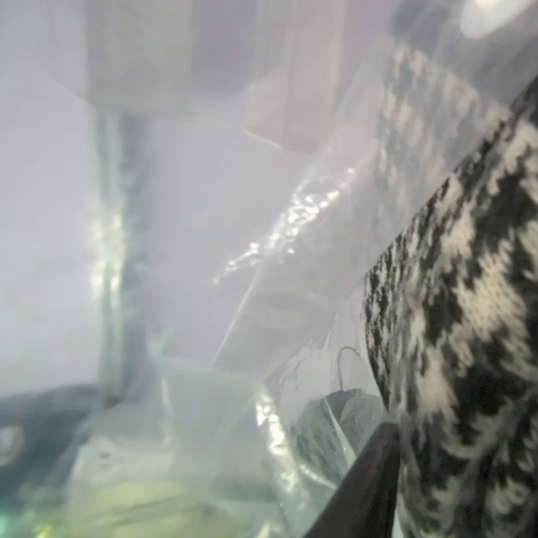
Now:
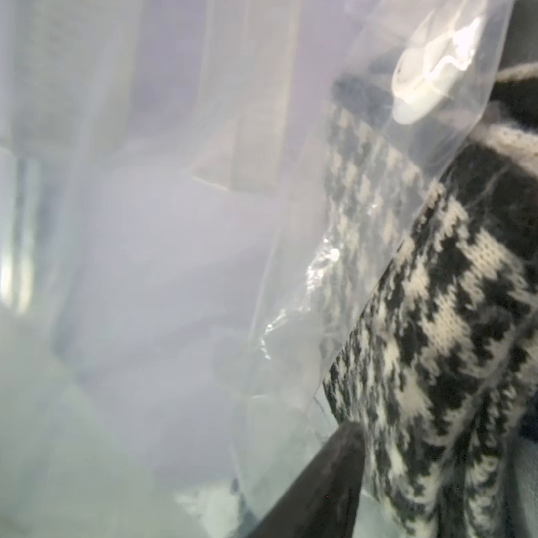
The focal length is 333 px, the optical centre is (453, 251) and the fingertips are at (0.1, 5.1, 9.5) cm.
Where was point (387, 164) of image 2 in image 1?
[442, 97]
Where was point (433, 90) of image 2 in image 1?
out of view
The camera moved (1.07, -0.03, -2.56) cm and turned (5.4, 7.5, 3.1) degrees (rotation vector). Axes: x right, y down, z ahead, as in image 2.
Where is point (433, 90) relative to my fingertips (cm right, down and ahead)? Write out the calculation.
Same point in image 1: out of view, so can't triangulate
Depth by eye: about 12.2 cm
Right of the camera: about -0.8 cm
Down from the camera: about -5.5 cm
From the fingertips = (right, down, depth) - fingertips = (-0.8, -5.5, 12.2) - (0.1, 5.1, 9.5) = (-0.9, -10.6, 2.7) cm
Between the fingers? no
